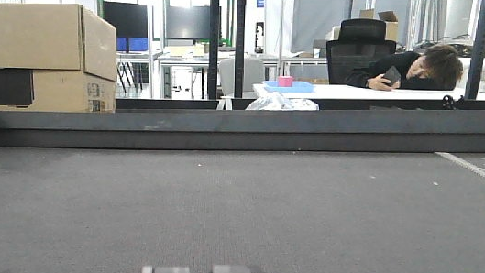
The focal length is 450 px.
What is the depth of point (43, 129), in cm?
94.5
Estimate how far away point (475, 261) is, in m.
0.482
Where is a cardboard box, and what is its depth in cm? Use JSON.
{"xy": [27, 56], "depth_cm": 92.8}
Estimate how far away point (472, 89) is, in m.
1.861
